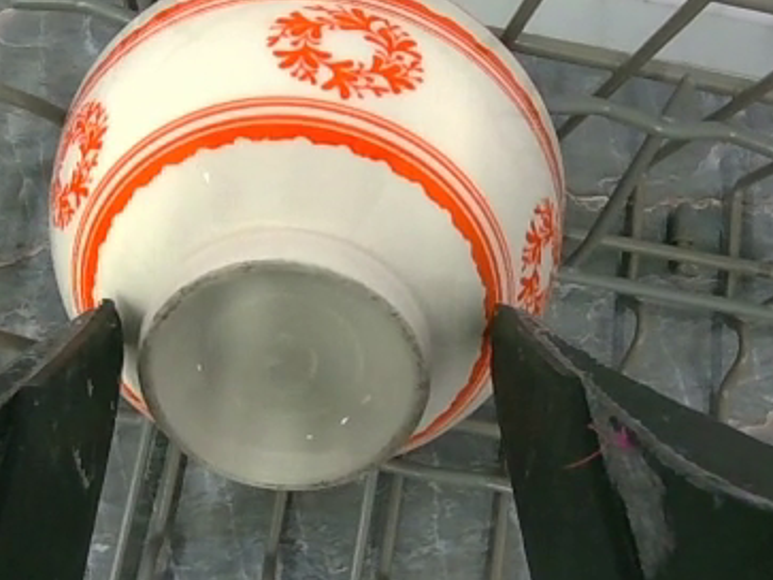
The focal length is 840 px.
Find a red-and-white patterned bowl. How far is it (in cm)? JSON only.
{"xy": [307, 186], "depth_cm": 13.2}
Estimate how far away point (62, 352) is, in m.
0.121
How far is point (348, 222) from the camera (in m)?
0.132
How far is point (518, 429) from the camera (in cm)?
12.9
